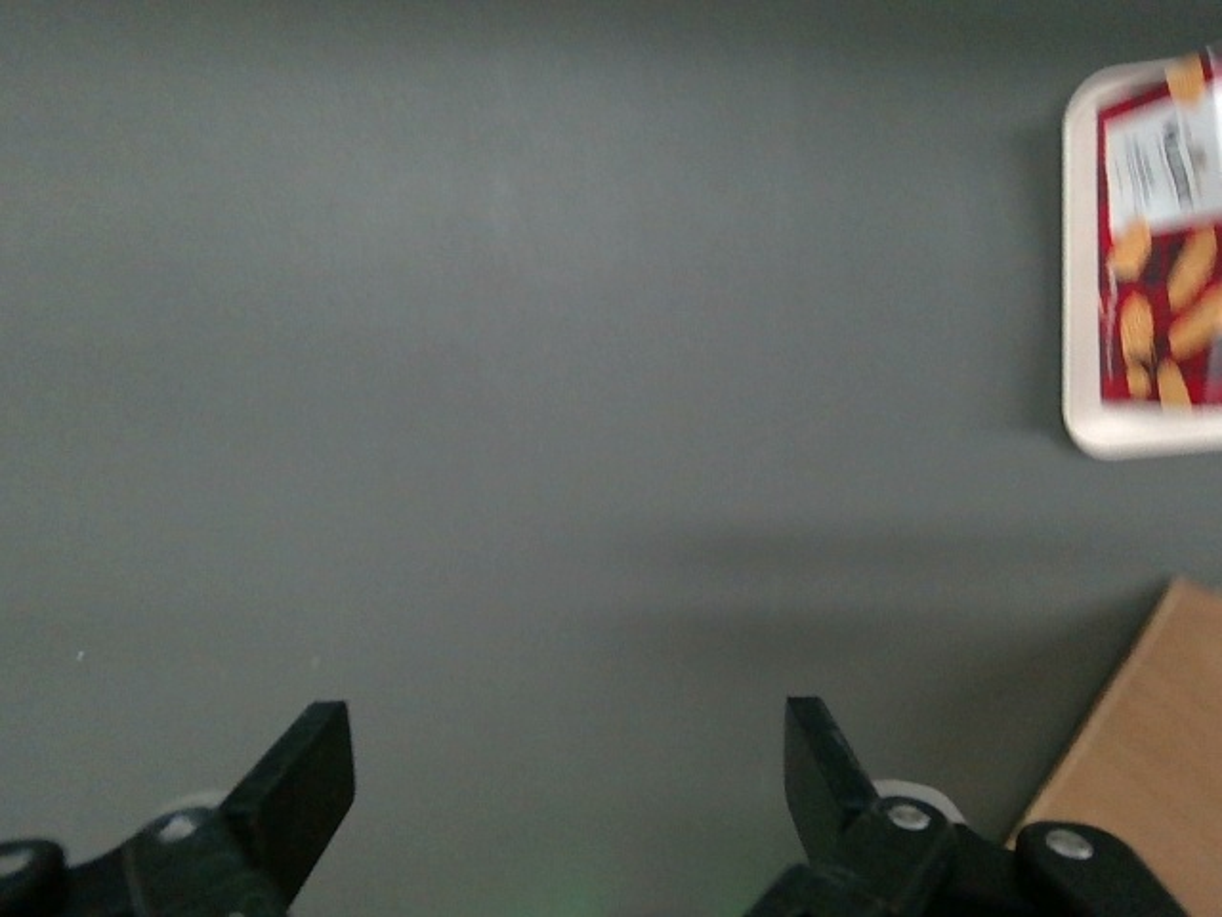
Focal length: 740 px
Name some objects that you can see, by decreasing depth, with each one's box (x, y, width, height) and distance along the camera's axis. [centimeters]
1. white tray: [1064, 61, 158, 397]; 55.5 cm
2. brown wooden box: [1022, 581, 200, 336]; 51.9 cm
3. red almond packet: [1098, 50, 124, 359]; 51.1 cm

